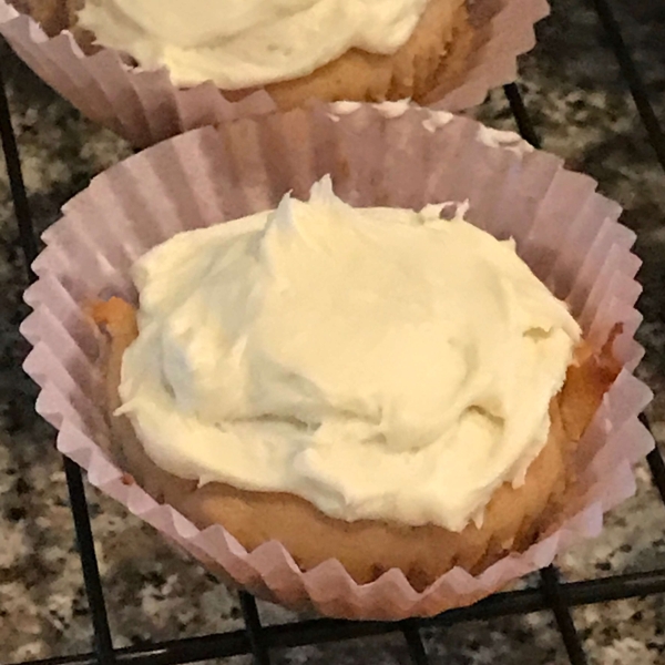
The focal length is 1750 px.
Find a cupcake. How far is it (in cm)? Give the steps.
Position in the image: (347, 354)
Endpoints: (28, 300), (644, 402)
Apparent span = √((644 − 28)² + (402 − 300)²) = 624 px
Real span ≈ 6.8 cm
Distance from the camera = focal length × real span ÷ apparent span = 1750 × 6.8 ÷ 624 = 19.1 cm
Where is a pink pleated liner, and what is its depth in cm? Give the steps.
Position in the image: (364, 181)
Endpoints: (31, 287), (638, 323)
Apparent span = √((638 − 31)² + (323 − 287)²) = 608 px
Real span ≈ 7.2 cm
Distance from the camera = focal length × real span ÷ apparent span = 1750 × 7.2 ÷ 608 = 20.7 cm
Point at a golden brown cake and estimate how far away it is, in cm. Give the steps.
Position in the image: (353, 387)
Endpoints: (104, 343), (583, 427)
Apparent span = √((583 − 104)² + (427 − 343)²) = 486 px
Real span ≈ 5.2 cm
Distance from the camera = focal length × real span ÷ apparent span = 1750 × 5.2 ÷ 486 = 18.7 cm
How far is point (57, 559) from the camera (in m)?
0.215
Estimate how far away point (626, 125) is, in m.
0.261
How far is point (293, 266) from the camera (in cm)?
19.0
